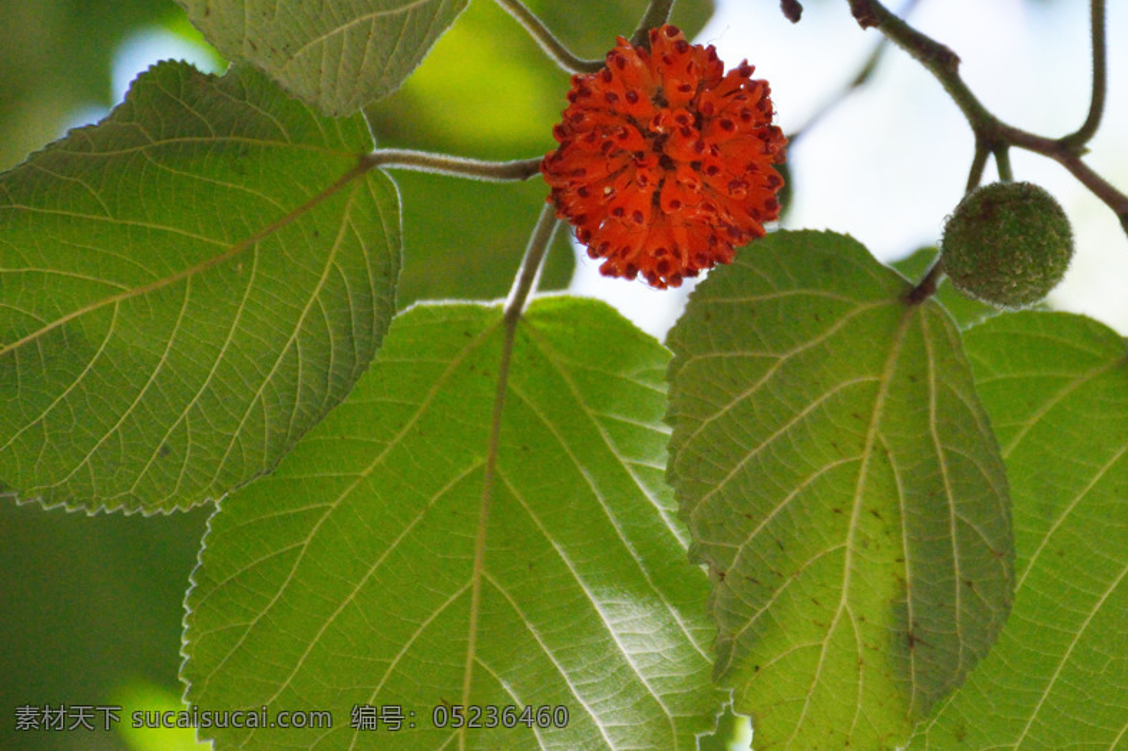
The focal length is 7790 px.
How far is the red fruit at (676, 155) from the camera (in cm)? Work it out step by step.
Edges: (663, 25), (661, 287)
Actual size ≈ 2.9 cm
Size in pixels = √((663 − 661)² + (287 − 25)²) = 262 px
Distance from the camera = focal length × actual size ÷ size in pixels = 7790 × 2.9 ÷ 262 = 86.2 cm
